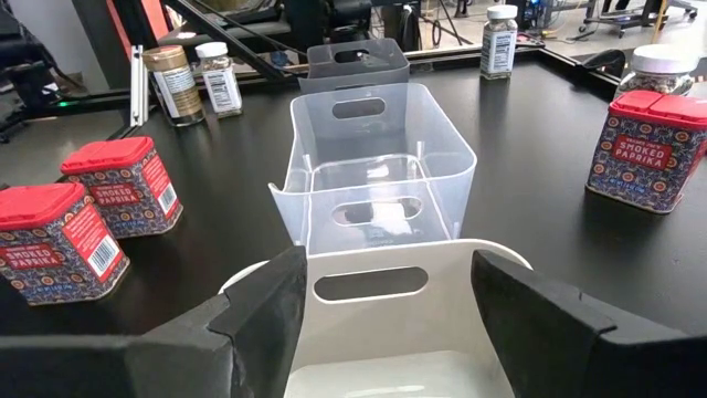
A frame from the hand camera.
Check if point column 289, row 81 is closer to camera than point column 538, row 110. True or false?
false
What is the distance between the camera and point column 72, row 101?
716 millimeters.
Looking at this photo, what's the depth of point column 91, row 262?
Roughly 266 millimeters from the viewpoint.
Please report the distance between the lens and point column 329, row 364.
It's roughly 219 millimeters from the lens.
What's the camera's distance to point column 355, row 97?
About 395 millimeters.
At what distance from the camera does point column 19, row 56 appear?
Estimated at 653 millimeters.
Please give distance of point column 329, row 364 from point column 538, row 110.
Around 458 millimeters, point to point.
